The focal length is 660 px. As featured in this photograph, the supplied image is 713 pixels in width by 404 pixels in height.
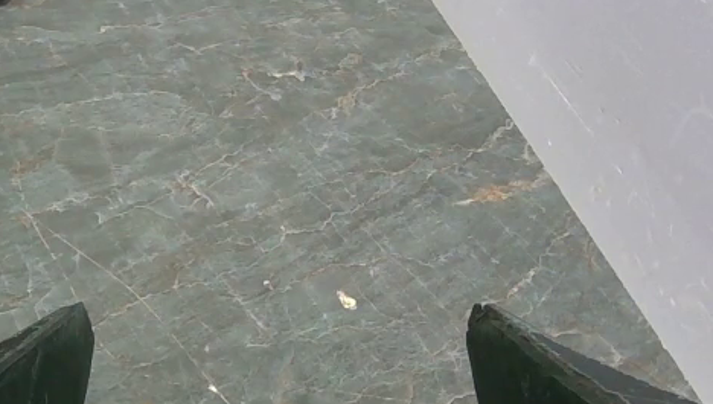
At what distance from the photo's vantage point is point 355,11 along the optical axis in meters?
0.435

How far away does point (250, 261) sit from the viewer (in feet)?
0.905

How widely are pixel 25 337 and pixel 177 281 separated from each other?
146 millimetres

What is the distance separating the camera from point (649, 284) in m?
0.366

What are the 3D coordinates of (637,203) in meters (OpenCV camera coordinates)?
(0.148, 0.002, 0.368)

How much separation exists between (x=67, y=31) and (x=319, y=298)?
200mm

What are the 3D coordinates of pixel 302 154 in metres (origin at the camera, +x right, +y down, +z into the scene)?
(-0.028, -0.023, 0.329)

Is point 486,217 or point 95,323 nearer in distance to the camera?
point 95,323

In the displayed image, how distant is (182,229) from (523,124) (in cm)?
25.0

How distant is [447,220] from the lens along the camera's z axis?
330 millimetres

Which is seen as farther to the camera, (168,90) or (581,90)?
(581,90)

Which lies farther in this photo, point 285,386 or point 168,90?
point 168,90

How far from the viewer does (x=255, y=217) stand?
11.54 inches

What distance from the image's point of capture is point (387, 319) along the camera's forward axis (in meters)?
0.278

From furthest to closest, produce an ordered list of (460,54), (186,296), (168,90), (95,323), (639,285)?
(460,54) → (639,285) → (168,90) → (186,296) → (95,323)

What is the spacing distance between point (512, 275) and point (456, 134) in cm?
9.5

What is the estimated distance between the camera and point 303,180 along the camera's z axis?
0.318 m

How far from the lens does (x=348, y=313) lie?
27.3cm

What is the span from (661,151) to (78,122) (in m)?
0.290

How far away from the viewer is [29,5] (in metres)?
0.344

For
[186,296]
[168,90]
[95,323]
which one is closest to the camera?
[95,323]

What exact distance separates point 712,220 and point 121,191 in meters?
0.278

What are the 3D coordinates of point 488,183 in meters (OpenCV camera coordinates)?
(0.068, -0.009, 0.359)
